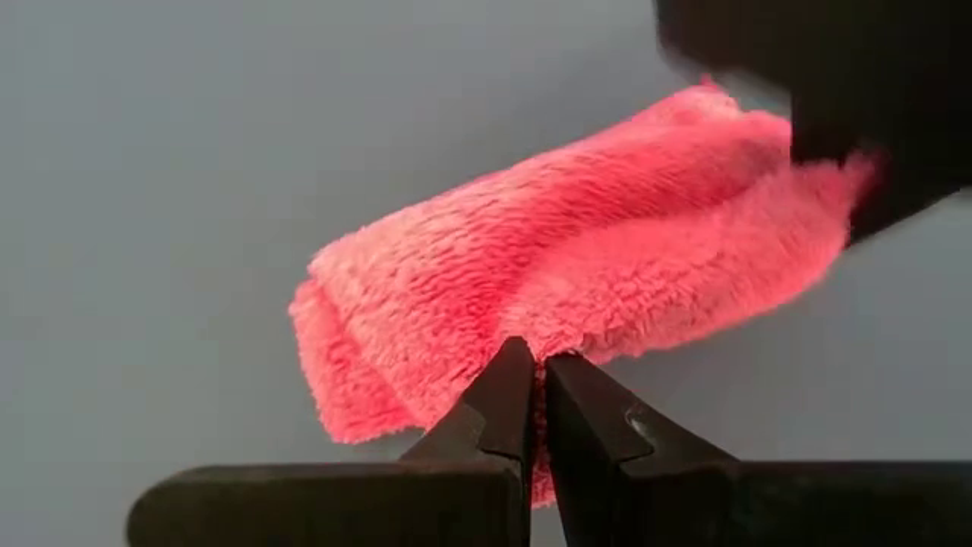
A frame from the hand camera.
- Is the towel more than 21 millimetres in width? Return a boolean.
- true
- Sanity check: how long is the towel really? Roughly is fine. Spell it out.
- one hundred thirty-two millimetres
- Work out how far the towel is from the camera's viewpoint. Roughly is fine. Spell it out.
- one hundred one millimetres
